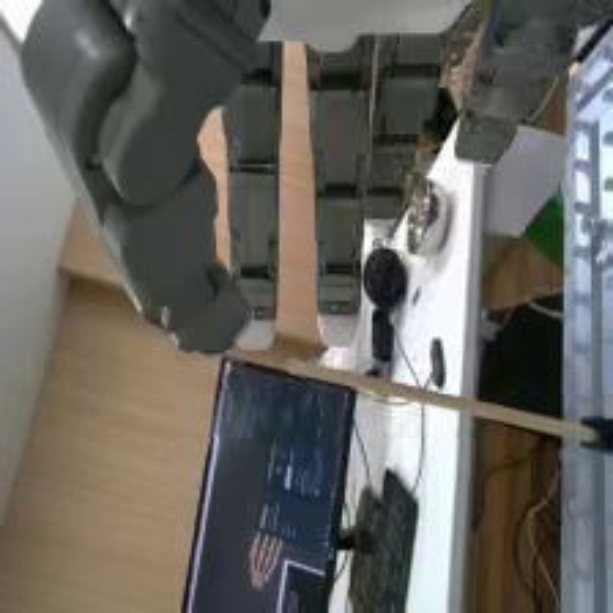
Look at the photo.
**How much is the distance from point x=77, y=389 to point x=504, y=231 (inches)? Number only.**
103.2

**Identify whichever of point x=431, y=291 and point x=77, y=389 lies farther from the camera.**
point x=77, y=389

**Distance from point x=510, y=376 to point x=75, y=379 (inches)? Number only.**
100.6

